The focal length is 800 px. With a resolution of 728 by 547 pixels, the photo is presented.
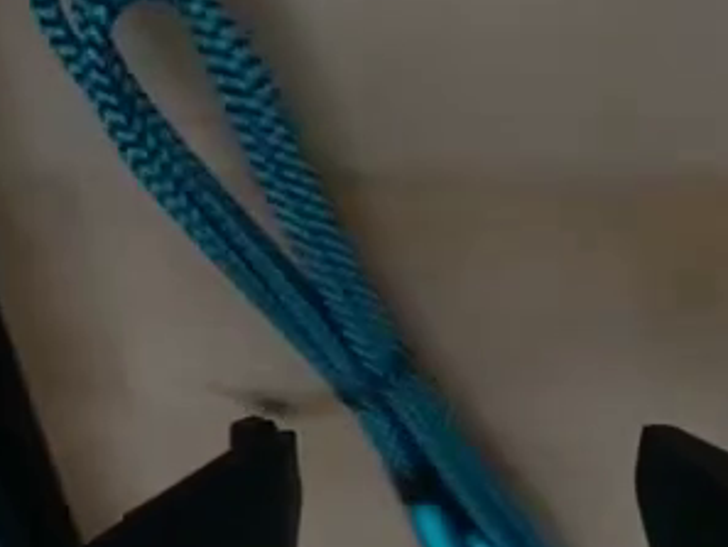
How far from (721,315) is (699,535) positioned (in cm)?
4.7

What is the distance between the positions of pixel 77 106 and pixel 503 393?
89mm

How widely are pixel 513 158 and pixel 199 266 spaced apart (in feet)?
0.20

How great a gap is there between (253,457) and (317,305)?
0.04 meters

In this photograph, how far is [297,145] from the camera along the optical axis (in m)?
0.12

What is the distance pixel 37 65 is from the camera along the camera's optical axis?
0.14m

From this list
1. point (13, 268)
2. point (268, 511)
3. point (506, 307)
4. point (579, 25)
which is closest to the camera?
point (268, 511)

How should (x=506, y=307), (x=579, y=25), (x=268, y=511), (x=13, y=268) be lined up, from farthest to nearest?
(x=13, y=268) > (x=506, y=307) > (x=579, y=25) > (x=268, y=511)

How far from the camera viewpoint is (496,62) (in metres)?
0.11

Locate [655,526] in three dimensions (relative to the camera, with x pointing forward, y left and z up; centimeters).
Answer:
(9.5, -3.7, -3.2)

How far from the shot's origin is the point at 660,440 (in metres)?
0.10

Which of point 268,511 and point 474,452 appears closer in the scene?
point 268,511

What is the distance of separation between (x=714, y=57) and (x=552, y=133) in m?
0.02

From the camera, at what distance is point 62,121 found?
143 mm

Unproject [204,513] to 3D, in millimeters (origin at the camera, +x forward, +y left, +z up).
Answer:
(75, 15, -23)

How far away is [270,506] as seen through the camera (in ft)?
0.28

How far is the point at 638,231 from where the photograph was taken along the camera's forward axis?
11.9 centimetres

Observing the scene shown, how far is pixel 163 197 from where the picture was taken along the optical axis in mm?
126

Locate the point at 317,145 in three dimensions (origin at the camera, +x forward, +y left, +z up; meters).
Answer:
(0.129, 0.007, 0.020)

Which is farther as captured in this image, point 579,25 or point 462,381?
point 462,381

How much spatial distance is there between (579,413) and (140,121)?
87mm

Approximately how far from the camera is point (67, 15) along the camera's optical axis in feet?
0.41

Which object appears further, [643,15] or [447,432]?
[447,432]
